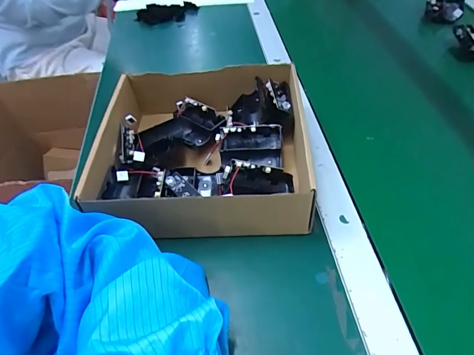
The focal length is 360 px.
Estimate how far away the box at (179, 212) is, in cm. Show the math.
Endpoints: (73, 192), (315, 192)
Physical size: about 30.2 cm
Apparent size = 315 - 73 = 242 px
Depth = focal length * physical size / apparent size = 360 * 30.2 / 242 = 44.9 cm
